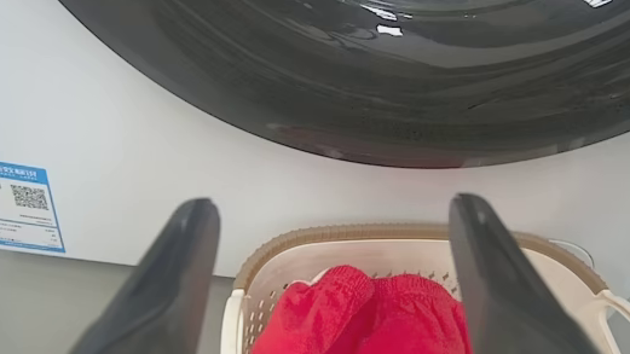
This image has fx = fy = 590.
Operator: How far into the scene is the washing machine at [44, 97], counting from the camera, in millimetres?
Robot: around 420 mm
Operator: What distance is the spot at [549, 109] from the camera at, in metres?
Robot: around 0.346 m
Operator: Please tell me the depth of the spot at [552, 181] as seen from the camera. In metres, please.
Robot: around 0.452 m
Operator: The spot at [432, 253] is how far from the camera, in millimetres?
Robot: around 493 mm
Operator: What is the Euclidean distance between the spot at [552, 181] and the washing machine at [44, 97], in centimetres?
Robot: around 38.5 cm
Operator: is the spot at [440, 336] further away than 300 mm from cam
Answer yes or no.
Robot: yes
